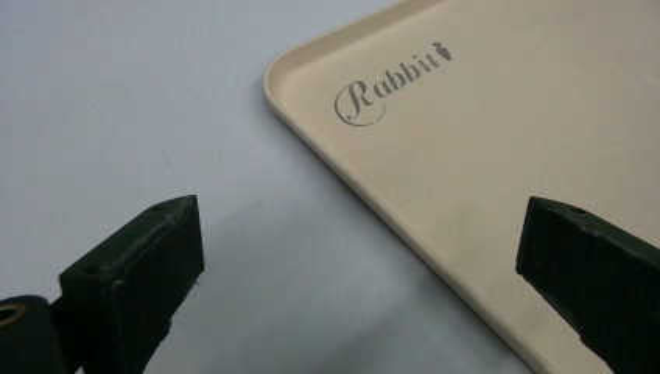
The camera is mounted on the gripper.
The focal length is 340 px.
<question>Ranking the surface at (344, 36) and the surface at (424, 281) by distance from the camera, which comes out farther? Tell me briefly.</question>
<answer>Looks like the surface at (344, 36).</answer>
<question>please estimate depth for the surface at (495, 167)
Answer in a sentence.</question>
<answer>The surface at (495, 167) sits about 17.6 centimetres away.</answer>
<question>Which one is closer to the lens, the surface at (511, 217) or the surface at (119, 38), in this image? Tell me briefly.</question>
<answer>The surface at (511, 217), I think.</answer>
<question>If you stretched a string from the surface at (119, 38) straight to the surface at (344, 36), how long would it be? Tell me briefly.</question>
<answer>Around 15.2 centimetres, point to point.</answer>
